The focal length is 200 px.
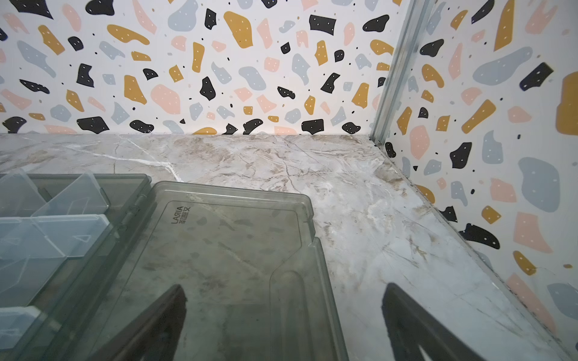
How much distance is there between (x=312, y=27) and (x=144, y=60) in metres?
0.33

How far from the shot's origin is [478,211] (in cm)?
30.5

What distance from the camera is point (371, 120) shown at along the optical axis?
0.52 meters

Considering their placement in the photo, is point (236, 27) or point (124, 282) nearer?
point (124, 282)

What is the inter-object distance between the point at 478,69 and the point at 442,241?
24.6 cm

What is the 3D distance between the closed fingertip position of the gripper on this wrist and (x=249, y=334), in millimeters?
106

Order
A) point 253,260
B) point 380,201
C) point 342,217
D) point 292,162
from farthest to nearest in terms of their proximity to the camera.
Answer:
point 292,162
point 380,201
point 342,217
point 253,260

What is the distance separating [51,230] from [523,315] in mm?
441

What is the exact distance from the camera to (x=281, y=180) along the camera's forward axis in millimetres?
335

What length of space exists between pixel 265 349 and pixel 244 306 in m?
0.04

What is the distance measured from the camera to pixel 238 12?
373 millimetres

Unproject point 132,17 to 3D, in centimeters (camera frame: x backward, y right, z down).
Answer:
(-36.0, -27.0, -27.0)

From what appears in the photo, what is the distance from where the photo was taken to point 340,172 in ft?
1.20

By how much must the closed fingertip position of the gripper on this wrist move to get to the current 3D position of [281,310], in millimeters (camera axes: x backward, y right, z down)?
(-90, -3, 60)

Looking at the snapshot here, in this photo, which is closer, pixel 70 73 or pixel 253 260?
pixel 253 260

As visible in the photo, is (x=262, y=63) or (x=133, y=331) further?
(x=262, y=63)

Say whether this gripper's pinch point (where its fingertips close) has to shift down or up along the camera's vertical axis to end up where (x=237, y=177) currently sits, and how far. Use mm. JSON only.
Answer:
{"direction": "up", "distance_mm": 53}

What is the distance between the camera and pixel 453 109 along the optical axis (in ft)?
1.11

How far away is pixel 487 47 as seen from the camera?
0.945 ft

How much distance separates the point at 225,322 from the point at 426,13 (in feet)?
1.82

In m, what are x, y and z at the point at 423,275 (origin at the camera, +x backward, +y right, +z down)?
(-0.218, 0.149, 0.096)

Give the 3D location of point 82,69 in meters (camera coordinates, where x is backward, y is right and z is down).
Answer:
(-0.394, -0.394, -0.201)

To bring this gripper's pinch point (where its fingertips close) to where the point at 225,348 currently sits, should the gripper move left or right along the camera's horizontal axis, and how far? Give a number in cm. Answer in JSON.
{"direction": "left", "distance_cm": 4.6}

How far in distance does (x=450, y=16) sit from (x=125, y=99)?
631 mm

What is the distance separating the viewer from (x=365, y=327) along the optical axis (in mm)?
177

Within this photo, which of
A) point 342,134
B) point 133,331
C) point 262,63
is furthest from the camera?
point 342,134

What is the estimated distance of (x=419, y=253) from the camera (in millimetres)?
240
